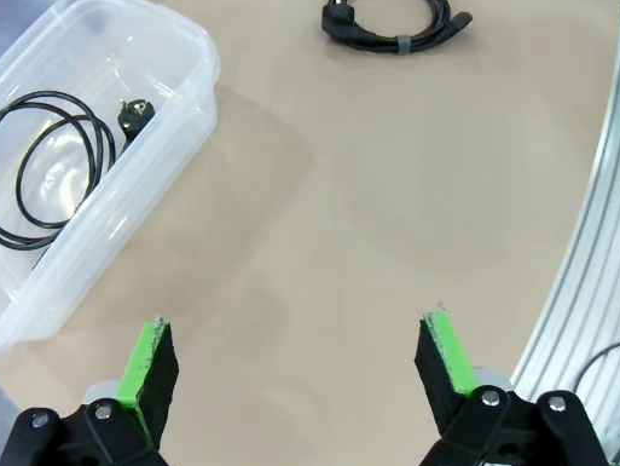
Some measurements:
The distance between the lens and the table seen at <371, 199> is 16.1in.
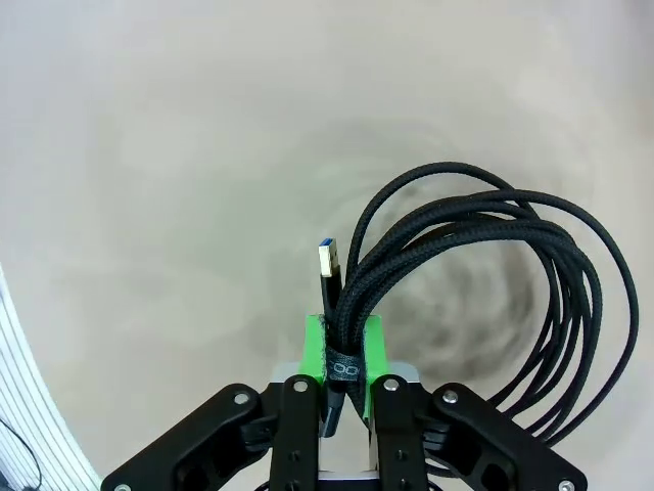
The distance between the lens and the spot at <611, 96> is 6.5in.
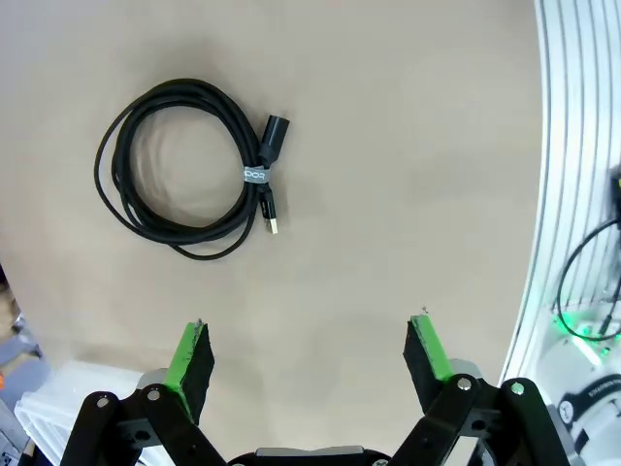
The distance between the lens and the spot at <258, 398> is 14.3in.
